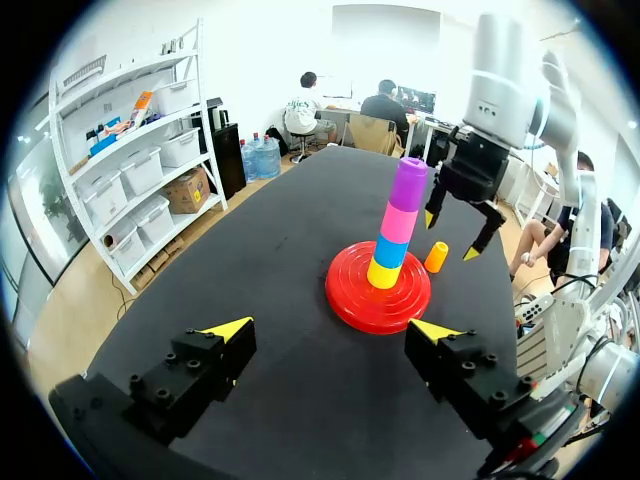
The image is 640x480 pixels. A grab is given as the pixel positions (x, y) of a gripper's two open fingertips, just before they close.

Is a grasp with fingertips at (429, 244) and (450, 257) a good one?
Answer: No

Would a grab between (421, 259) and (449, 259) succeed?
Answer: Yes

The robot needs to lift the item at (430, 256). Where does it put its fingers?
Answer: [[423, 252], [446, 266]]

